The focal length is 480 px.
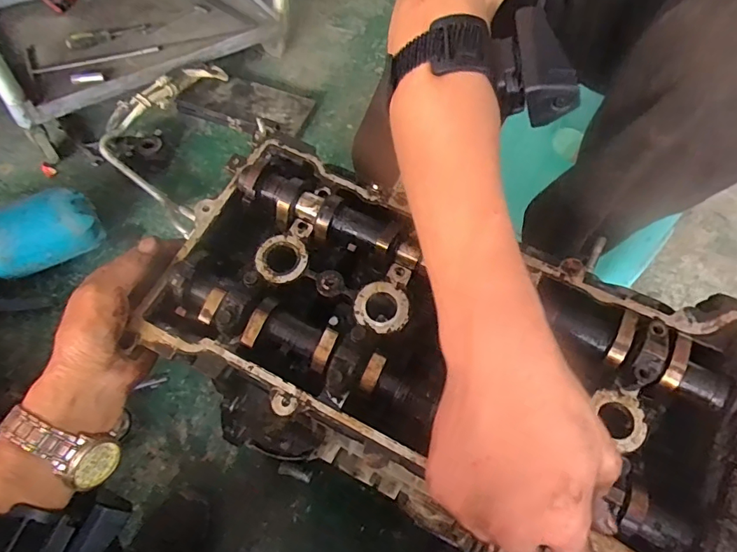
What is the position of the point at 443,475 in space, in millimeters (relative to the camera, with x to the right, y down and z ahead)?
(37, 99, 236)

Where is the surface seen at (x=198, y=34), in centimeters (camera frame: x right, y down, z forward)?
(-41.5, -59.2, 116.8)

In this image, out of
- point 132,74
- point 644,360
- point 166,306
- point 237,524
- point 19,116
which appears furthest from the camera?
point 132,74

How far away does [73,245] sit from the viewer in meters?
0.92

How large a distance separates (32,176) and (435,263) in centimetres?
114.4

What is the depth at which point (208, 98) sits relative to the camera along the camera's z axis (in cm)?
117.3

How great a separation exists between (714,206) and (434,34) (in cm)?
127.7

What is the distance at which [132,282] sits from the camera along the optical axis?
358 millimetres

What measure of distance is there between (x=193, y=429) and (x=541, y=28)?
0.76 metres

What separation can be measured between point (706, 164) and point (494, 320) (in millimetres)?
243

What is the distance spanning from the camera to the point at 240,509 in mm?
734

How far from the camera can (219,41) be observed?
118.9 centimetres

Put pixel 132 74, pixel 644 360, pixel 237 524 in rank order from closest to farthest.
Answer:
pixel 644 360
pixel 237 524
pixel 132 74

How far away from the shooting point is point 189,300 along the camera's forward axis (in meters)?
0.35

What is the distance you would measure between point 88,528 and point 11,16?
122.2 centimetres

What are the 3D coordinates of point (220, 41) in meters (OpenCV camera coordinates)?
(-0.368, -0.583, 1.188)

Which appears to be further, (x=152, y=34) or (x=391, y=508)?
(x=152, y=34)

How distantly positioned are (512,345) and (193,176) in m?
1.06

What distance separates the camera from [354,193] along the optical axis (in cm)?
39.3

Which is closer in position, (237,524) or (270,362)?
(270,362)

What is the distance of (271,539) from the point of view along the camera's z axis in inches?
28.65

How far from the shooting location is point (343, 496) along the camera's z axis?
30.08 inches

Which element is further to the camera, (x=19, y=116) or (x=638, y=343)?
(x=19, y=116)
